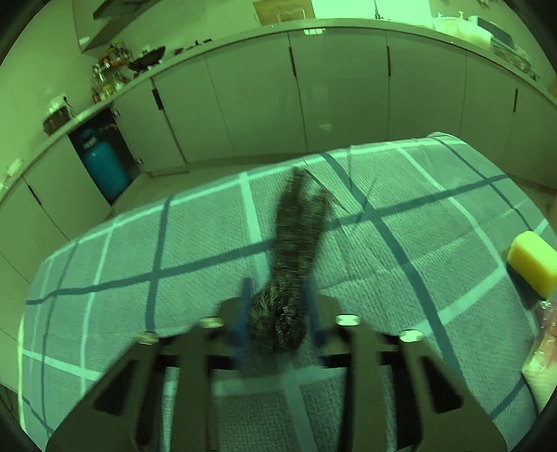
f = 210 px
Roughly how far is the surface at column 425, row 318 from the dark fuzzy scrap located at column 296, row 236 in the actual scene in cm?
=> About 10.6 cm.
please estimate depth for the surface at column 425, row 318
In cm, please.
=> Around 10.8 cm.
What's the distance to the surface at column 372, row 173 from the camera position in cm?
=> Roughly 21.5 cm.
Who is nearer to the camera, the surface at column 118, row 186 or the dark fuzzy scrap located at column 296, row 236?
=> Closer: the dark fuzzy scrap located at column 296, row 236
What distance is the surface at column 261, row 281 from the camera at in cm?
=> 15.4 cm or so.
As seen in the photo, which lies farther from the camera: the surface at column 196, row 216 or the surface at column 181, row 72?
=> The surface at column 181, row 72, I'd say.
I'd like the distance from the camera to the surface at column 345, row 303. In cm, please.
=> Its depth is about 12.9 cm.
